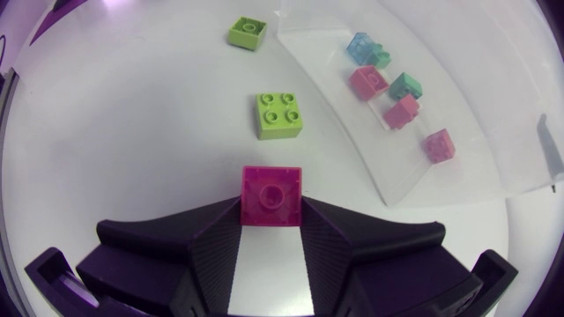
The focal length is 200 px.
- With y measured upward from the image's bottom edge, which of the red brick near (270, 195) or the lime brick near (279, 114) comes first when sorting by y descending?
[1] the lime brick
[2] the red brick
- 1
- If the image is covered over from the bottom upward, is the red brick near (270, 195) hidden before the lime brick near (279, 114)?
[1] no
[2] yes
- 2
